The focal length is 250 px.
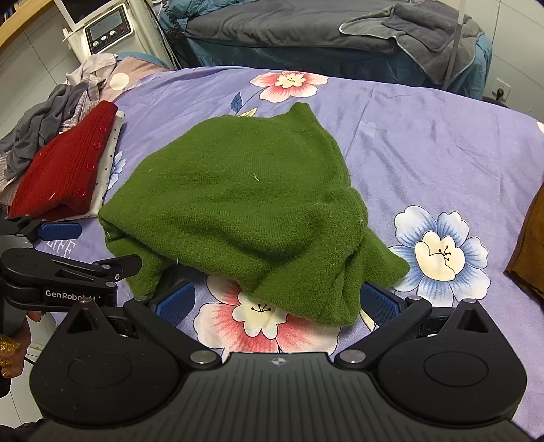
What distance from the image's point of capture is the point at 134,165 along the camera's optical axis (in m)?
0.379

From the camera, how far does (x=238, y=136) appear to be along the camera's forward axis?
30.0 centimetres

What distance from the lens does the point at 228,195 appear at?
25.2cm

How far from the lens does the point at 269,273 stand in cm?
23.3

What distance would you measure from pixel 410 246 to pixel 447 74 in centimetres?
58.5

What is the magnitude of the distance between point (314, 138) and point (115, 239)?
277 millimetres

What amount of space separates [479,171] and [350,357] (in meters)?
0.344

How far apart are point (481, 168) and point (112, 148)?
629 millimetres

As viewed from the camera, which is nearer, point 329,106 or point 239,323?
point 239,323

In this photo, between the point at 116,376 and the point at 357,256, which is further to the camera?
the point at 357,256

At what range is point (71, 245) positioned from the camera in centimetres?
33.5

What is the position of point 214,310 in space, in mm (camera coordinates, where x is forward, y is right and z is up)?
(261, -69, -88)

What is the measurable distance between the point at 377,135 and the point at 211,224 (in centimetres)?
25.5

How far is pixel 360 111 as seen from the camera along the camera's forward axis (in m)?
0.343

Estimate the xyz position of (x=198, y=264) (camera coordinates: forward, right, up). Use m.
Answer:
(0.226, -0.074, -0.032)

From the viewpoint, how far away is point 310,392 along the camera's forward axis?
4.6cm

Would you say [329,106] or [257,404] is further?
[329,106]

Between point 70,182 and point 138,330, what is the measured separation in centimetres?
39.4

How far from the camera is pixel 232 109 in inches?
15.61

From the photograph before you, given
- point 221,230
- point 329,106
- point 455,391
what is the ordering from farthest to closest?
point 329,106 > point 221,230 > point 455,391

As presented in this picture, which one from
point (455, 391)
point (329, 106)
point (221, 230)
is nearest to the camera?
point (455, 391)

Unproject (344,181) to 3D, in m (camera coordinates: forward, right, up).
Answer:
(0.275, 0.075, 0.054)

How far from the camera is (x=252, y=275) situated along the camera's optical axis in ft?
0.751
